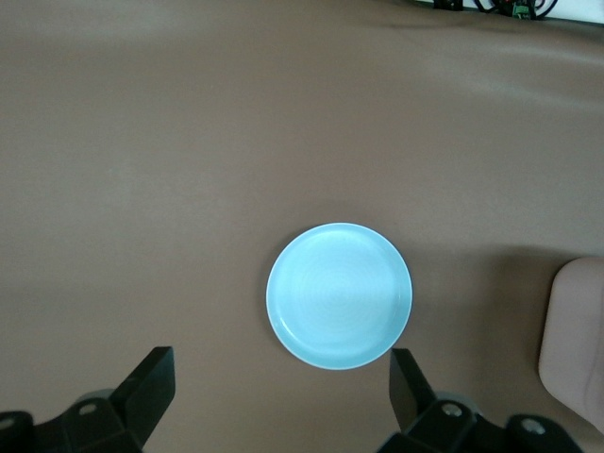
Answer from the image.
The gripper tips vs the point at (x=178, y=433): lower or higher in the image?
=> higher
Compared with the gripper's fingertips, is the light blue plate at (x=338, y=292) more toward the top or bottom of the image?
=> top
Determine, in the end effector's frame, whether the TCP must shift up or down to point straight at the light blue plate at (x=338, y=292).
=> down
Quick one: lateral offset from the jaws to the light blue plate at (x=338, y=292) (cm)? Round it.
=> 5 centimeters to the right
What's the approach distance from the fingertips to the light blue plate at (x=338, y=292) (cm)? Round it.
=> 31 centimeters
